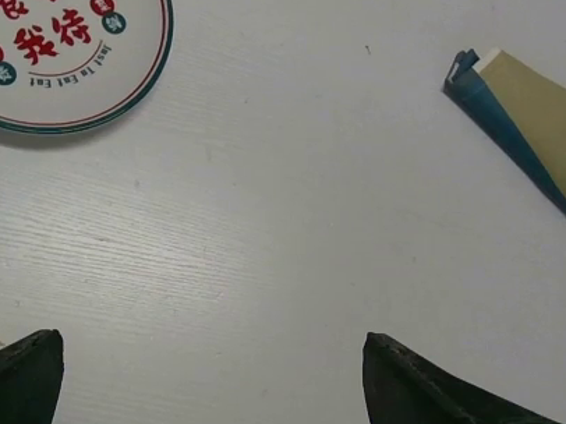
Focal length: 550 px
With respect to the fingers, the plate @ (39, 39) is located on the left.
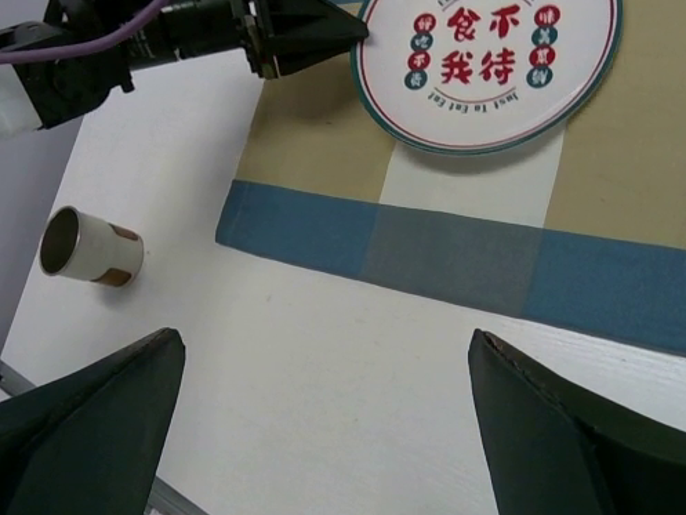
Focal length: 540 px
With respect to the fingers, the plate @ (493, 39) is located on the right.
